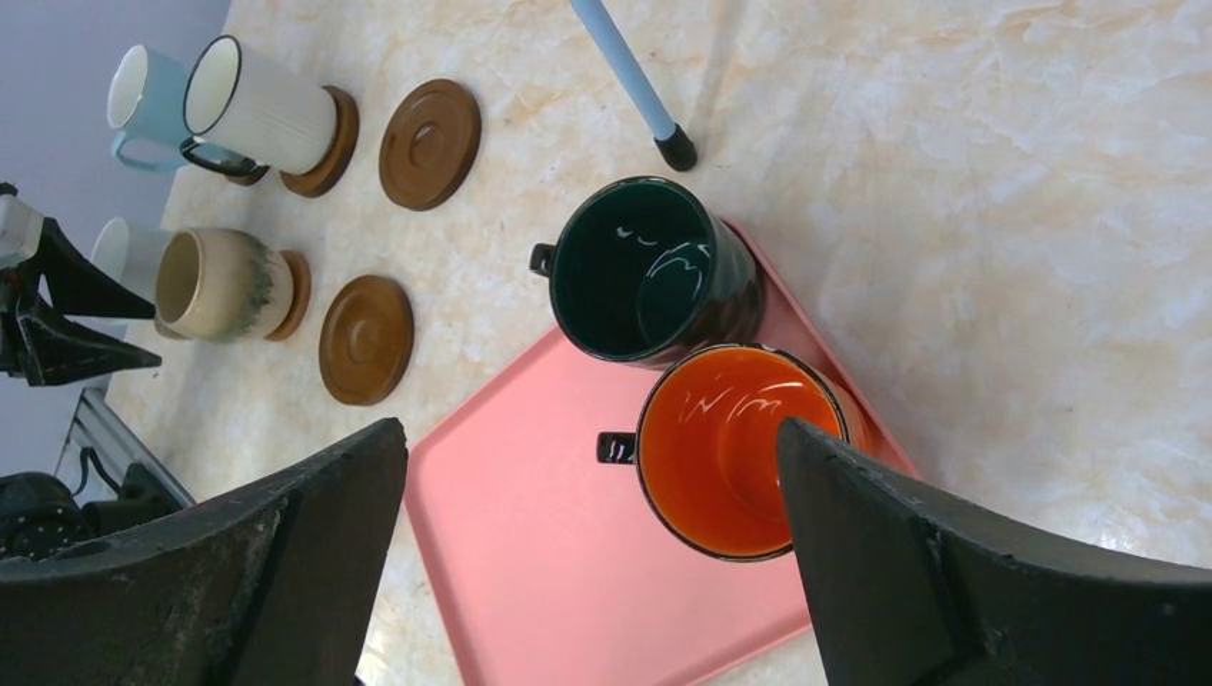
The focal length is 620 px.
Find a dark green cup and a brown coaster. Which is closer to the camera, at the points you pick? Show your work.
Dark green cup: at (649, 270), depth ≈ 36.2 cm
Brown coaster: at (430, 136), depth ≈ 50.6 cm
Depths: 36.2 < 50.6
Closer to the camera: dark green cup
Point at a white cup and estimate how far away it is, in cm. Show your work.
Position in the image: (259, 110)
Opposite edges: (236, 151), (283, 68)
Size in the image = √((283 - 236)² + (151 - 68)²) = 95 px
True size ≈ 8.2 cm
Distance = focal length × true size / size in the image = 620 × 8.2 / 95 = 53.5 cm
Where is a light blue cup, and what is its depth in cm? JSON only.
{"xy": [149, 82], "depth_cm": 55.6}
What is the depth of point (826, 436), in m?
0.126
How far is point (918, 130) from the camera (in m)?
0.312
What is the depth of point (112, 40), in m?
0.723
